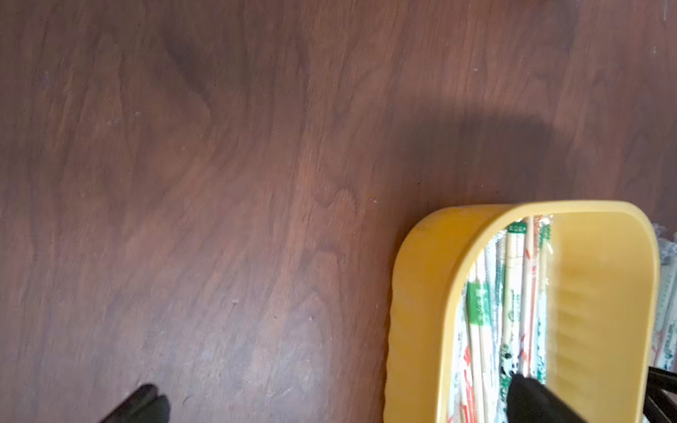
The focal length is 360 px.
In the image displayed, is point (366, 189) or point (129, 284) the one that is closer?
point (129, 284)

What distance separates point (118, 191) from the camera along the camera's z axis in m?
0.16

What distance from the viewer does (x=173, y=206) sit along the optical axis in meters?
0.17

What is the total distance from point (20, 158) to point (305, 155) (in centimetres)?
11.7

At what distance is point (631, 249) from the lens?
0.728ft

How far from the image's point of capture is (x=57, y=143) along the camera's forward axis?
0.15 metres

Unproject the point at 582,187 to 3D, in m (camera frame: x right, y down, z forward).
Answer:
(0.191, -0.018, 0.279)

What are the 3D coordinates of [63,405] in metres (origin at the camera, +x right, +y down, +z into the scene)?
(-0.120, 0.078, 0.164)

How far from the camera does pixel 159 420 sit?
0.09 metres

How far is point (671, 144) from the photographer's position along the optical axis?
318mm

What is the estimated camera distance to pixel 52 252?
0.500ft

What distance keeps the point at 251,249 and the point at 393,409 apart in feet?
0.39

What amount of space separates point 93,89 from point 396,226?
162 millimetres

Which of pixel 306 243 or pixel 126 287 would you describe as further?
pixel 306 243

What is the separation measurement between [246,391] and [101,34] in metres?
0.17

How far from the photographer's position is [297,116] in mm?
182

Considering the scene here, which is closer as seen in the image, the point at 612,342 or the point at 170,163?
the point at 170,163
